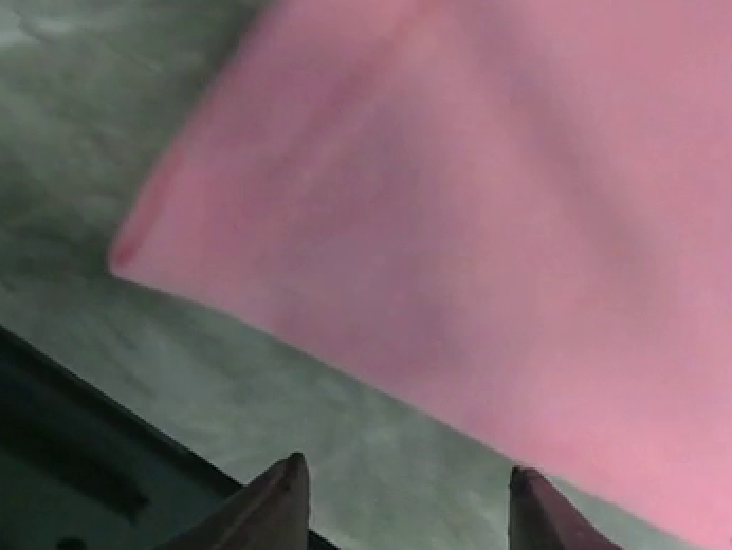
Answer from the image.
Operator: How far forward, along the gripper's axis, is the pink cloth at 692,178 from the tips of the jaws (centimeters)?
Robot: approximately 5.3 cm
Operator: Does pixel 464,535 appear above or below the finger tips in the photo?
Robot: below
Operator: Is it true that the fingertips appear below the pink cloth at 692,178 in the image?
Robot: yes
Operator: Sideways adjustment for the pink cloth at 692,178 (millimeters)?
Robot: 55 mm to the right
